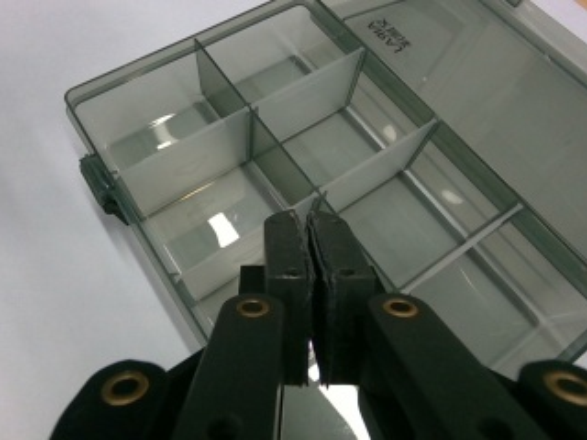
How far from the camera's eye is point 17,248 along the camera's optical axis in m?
0.173

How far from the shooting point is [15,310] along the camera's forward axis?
6.38 inches

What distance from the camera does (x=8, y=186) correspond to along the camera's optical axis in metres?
0.185

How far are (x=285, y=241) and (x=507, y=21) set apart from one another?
0.249 m

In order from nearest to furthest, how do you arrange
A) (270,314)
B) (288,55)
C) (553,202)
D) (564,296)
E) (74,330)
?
(270,314)
(74,330)
(564,296)
(553,202)
(288,55)

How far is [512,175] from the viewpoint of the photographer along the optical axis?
21.3cm

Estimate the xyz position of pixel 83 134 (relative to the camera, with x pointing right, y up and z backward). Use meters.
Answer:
(-0.085, 0.034, -0.154)

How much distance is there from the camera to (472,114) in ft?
0.743

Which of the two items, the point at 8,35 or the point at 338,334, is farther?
the point at 8,35

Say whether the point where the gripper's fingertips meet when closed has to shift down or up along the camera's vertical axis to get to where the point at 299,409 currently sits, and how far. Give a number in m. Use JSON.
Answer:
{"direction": "down", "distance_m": 0.066}

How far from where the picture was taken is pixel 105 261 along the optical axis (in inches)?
6.89

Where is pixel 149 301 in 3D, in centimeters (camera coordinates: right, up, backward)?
(-6.3, -3.6, -17.0)

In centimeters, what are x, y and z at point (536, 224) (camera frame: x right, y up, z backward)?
(9.2, -0.2, -15.7)

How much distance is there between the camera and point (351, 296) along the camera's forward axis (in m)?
0.077

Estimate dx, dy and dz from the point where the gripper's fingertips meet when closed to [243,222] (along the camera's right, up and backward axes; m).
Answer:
(-0.025, 0.007, -0.076)

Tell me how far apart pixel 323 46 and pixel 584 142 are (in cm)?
15.0

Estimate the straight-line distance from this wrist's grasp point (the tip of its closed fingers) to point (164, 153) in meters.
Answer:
0.074

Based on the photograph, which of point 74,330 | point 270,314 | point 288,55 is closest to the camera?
point 270,314

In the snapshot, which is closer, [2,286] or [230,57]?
[2,286]

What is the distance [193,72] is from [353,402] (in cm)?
16.7

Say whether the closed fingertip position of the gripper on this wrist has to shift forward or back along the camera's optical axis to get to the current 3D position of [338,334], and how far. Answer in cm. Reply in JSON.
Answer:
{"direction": "back", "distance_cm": 3.4}

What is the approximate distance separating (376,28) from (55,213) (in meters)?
0.210

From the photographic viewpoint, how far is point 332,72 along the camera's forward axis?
0.598 ft

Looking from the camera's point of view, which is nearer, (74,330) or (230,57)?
(74,330)

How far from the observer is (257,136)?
0.175 meters

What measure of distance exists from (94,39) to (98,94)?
3.43 inches

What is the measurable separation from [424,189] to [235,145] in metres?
0.096
